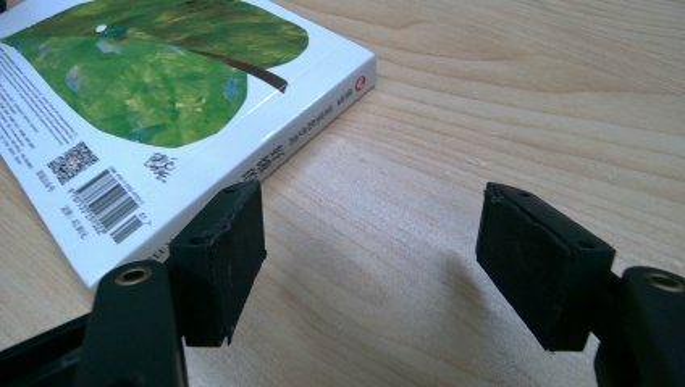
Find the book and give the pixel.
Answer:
(152, 89)

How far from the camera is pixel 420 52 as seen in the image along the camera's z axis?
16.5cm

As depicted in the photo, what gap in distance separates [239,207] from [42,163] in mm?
100

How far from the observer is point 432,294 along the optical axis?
0.109m

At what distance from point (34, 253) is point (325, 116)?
0.384 feet

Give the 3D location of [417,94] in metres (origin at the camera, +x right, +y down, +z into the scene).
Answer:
(0.033, -0.043, 0.151)

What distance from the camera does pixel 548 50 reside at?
160mm

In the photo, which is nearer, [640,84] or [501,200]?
[501,200]

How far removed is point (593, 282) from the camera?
0.208 feet

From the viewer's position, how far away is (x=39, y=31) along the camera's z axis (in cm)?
17.1

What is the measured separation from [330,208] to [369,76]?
6.2cm

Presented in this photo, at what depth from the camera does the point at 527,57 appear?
159mm

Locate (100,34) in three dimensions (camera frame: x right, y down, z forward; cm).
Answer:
(-11.5, -7.6, 16.6)

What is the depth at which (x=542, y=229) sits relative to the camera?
0.229 ft

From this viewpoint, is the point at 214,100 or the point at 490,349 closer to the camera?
the point at 490,349

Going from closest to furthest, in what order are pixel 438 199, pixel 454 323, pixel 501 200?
1. pixel 501 200
2. pixel 454 323
3. pixel 438 199

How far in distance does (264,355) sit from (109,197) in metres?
0.073

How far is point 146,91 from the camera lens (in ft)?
0.467
